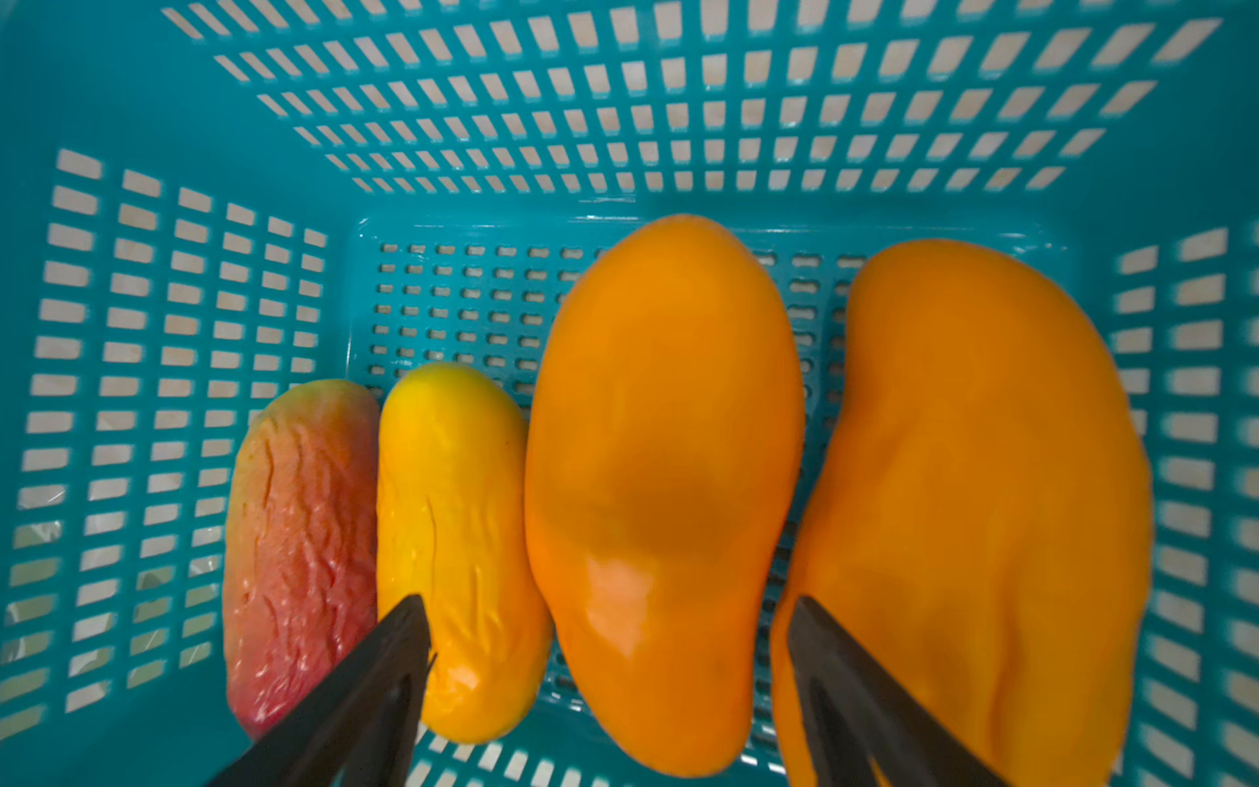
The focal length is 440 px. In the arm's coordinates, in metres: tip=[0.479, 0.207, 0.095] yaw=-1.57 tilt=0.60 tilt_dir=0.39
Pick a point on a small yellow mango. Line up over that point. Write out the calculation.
Small yellow mango: at (450, 511)
Spot straight below the gripper: (630, 603)
Offset right in the picture ≈ -0.055 m
Offset up in the picture ≈ 0.016 m
Picture right, in the arm's axes = (cos(yaw), sin(yaw)) = (cos(-1.57), sin(-1.57)) = (0.001, -1.000)
Picture up, in the arm's axes = (-sin(yaw), cos(yaw)) = (1.000, 0.001)
Move = offset right × picture right + offset up × picture up = -0.055 × (0.001, -1.000) + 0.016 × (1.000, 0.001) = (0.016, 0.055) m
Goal = tip + move = (0.479, 0.207) + (0.016, 0.055) = (0.495, 0.262) m
Length of the move = √(0.016² + 0.055²) = 0.057 m
Lined up already (within 0.02 m)? 0.057 ≥ 0.02, so no
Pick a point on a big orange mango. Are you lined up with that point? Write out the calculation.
Big orange mango: at (667, 443)
Spot straight below the gripper: (630, 603)
Offset right in the picture ≈ 0.009 m
Offset up in the picture ≈ 0.037 m
Picture right, in the arm's axes = (cos(yaw), sin(yaw)) = (cos(-1.57), sin(-1.57)) = (0.001, -1.000)
Picture up, in the arm's axes = (-sin(yaw), cos(yaw)) = (1.000, 0.001)
Move = offset right × picture right + offset up × picture up = 0.009 × (0.001, -1.000) + 0.037 × (1.000, 0.001) = (0.037, -0.009) m
Goal = tip + move = (0.479, 0.207) + (0.037, -0.009) = (0.516, 0.198) m
Length of the move = √(0.037² + (-0.009)²) = 0.038 m
Lined up (within 0.02 m)? 0.038 ≥ 0.02, so no
